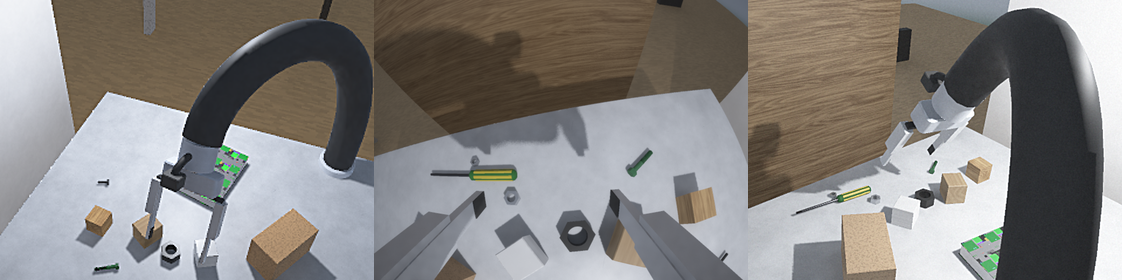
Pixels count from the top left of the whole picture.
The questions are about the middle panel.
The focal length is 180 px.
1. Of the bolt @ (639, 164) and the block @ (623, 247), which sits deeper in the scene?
The more distant is the bolt.
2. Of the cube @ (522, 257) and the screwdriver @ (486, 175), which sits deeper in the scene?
The more distant is the screwdriver.
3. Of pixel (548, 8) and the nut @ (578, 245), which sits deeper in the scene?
The more distant is pixel (548, 8).
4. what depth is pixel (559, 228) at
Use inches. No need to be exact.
I'd say 9 in.
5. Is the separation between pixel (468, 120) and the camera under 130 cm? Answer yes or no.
Yes
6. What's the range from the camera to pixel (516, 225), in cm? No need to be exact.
Estimated at 23 cm.
